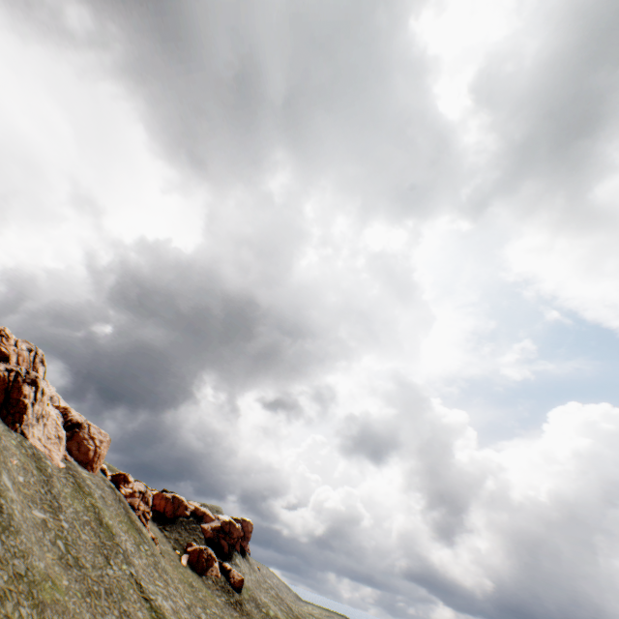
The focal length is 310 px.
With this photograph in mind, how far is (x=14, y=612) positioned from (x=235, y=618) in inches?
1737

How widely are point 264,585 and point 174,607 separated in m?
46.1

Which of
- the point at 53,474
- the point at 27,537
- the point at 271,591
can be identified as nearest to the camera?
the point at 27,537

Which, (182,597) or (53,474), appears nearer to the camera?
(53,474)

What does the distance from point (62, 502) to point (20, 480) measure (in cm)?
572

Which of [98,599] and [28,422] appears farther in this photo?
[28,422]

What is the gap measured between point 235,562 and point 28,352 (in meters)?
60.3

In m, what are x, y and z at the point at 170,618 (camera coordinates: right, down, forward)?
(-15.05, 33.51, 33.56)

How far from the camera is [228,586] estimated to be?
186ft

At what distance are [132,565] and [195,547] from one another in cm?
2797

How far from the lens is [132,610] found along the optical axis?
3073 cm

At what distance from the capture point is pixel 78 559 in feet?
98.8

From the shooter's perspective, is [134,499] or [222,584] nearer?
[134,499]

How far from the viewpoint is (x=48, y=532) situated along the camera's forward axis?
2936cm

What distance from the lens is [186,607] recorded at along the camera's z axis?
138 feet

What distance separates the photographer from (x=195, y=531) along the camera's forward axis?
2566 inches

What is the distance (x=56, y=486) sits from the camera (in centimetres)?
3628

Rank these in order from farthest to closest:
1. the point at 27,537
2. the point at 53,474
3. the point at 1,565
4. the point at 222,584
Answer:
the point at 222,584
the point at 53,474
the point at 27,537
the point at 1,565

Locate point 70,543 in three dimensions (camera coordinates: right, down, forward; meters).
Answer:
(-23.82, 23.24, 30.80)

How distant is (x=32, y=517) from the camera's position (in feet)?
94.4

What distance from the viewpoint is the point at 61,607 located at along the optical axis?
2373 cm

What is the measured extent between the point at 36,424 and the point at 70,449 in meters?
7.89

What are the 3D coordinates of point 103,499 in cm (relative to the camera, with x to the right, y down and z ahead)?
(-2901, 2683, 4369)
